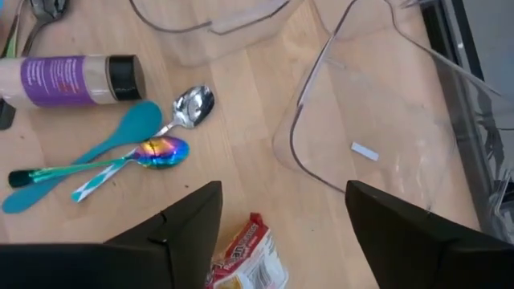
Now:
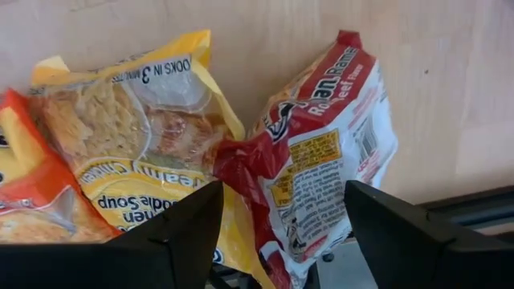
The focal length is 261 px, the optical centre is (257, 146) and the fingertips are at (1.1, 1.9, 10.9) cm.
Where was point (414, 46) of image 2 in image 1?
[302, 217]
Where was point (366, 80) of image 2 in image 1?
[257, 245]
